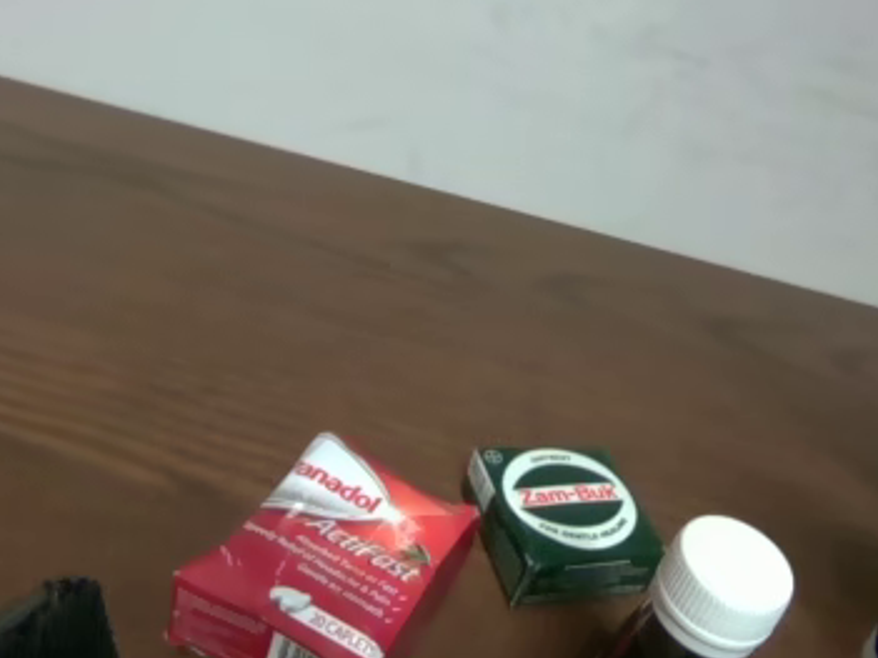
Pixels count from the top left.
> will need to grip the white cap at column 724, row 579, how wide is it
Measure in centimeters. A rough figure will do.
3
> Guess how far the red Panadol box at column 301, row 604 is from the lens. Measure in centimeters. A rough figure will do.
25
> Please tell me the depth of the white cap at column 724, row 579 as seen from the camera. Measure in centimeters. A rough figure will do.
19
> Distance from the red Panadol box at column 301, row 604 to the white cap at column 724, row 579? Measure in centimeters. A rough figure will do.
13
